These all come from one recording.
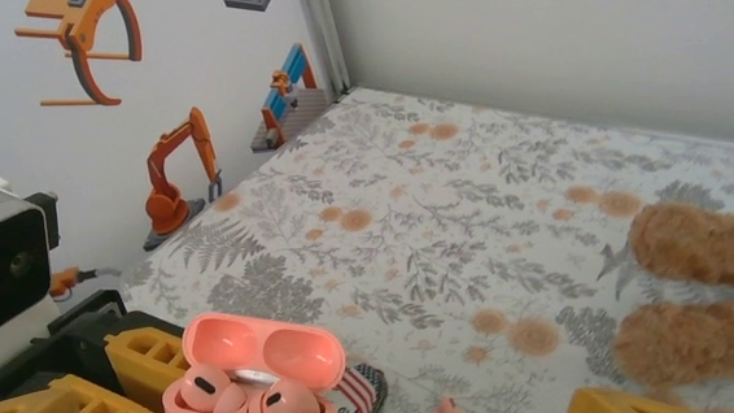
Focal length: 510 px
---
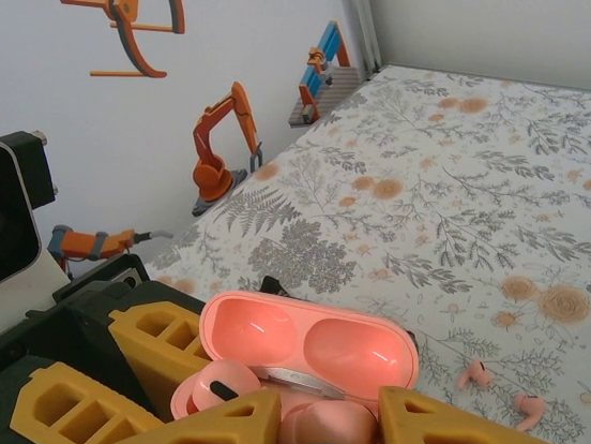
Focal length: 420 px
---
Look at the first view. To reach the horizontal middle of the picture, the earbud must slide right.
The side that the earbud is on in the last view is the right.
